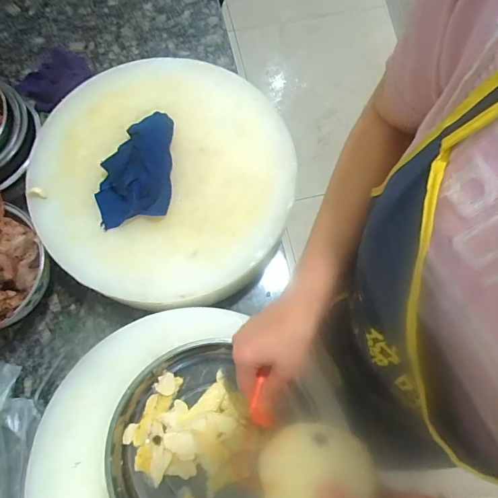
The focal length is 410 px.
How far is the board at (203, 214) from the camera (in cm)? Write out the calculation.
Edges: (25, 181), (297, 181)
True span ≈ 37.7 cm
Span in the image = 297 - 25 = 272 px
Distance from the camera = focal length * true span / span in the image = 410 * 37.7 / 272 = 56.8 cm
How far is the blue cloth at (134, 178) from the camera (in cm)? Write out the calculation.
Edges: (156, 111), (153, 216)
True span ≈ 14.3 cm
Span in the image = sqrt((156 - 153)^2 + (216 - 111)^2) = 105 px
Distance from the camera = focal length * true span / span in the image = 410 * 14.3 / 105 = 55.8 cm
